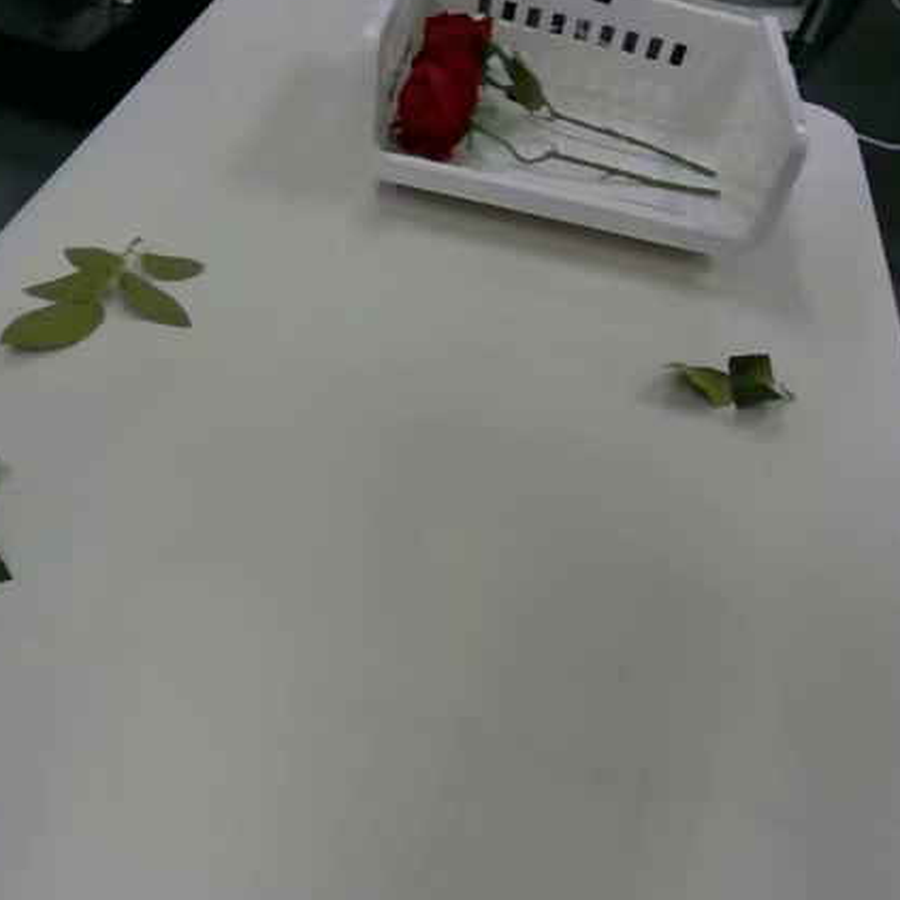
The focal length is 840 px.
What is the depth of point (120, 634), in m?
0.447
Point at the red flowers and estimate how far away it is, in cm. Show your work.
Position in the image: (438, 84)
Edges: (407, 74), (479, 94)
Apparent size = sqrt((479 - 407)^2 + (94 - 74)^2) = 75 px
Real size ≈ 6.7 cm
Depth = focal length * real size / apparent size = 840 * 6.7 / 75 = 75.0 cm
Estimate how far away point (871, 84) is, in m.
2.988
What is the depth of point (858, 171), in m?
0.897
